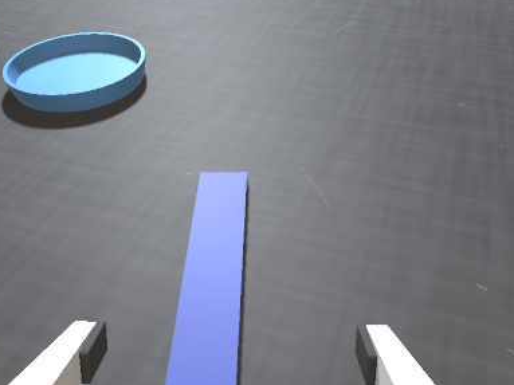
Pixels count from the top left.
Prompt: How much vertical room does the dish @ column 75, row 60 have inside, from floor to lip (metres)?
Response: 0.008

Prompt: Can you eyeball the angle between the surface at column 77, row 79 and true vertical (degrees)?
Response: 90

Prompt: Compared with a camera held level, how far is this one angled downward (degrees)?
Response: 41

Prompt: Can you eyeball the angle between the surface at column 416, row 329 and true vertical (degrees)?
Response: 90

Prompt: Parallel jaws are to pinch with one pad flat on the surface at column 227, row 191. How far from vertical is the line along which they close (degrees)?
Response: 0

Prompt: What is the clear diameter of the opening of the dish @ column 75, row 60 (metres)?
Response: 0.066

